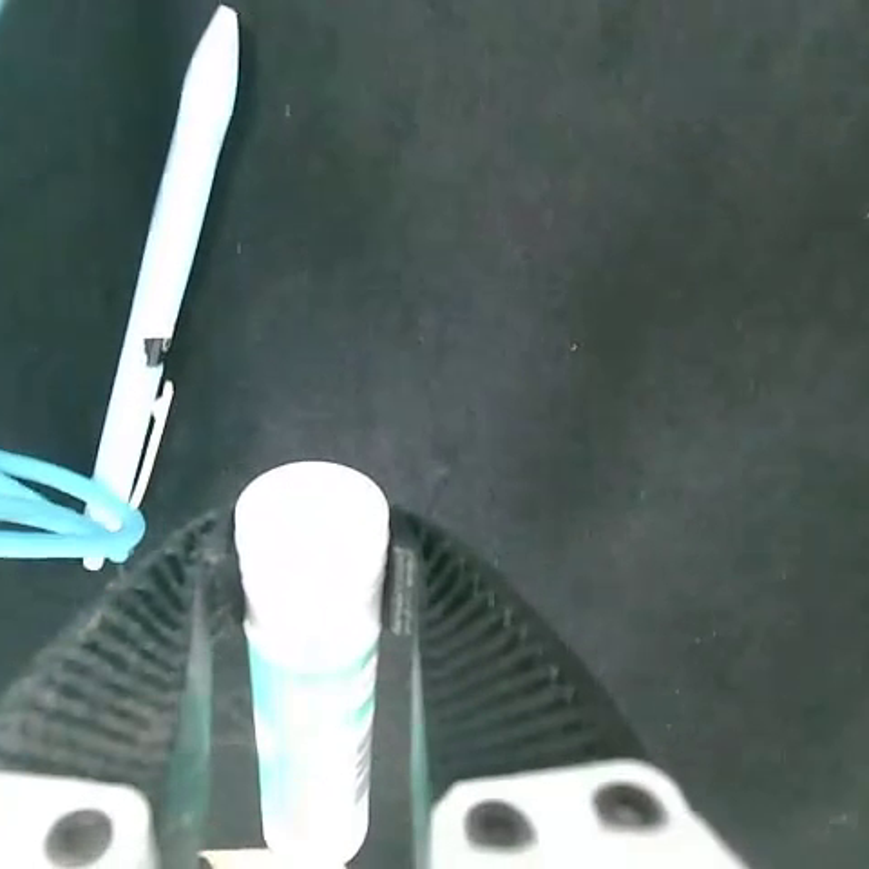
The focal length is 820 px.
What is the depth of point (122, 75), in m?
0.193
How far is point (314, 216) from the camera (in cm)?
20.3
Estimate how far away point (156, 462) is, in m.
0.227
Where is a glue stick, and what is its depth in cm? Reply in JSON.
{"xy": [310, 616], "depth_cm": 11.9}
